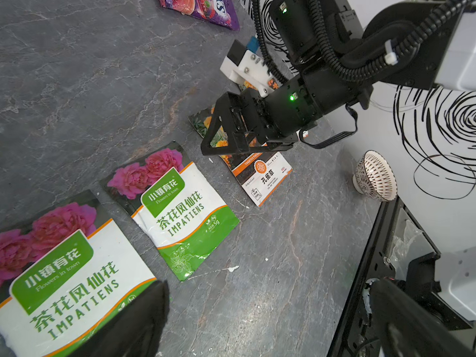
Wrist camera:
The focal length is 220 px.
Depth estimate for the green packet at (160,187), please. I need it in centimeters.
I'd say 28.3cm.
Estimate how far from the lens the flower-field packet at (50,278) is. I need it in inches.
About 7.9in from the camera.
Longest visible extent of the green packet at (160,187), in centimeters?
I'd say 14.8cm.
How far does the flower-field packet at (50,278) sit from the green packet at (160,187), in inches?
Roughly 4.8in.
